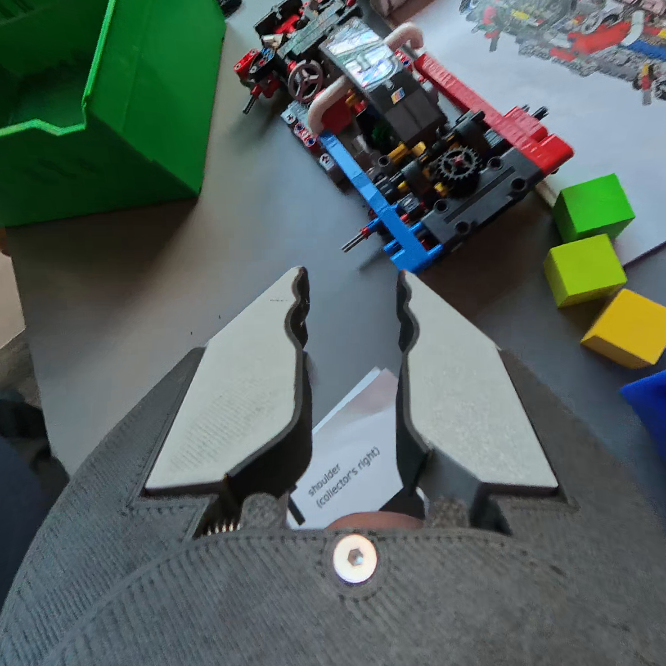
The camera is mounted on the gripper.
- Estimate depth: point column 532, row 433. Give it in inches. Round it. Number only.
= 3
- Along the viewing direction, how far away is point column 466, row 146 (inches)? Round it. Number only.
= 7
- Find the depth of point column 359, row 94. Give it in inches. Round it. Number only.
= 8
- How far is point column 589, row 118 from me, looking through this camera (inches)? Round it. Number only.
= 8
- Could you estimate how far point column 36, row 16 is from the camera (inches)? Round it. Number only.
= 13
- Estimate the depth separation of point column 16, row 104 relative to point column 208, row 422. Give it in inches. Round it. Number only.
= 13
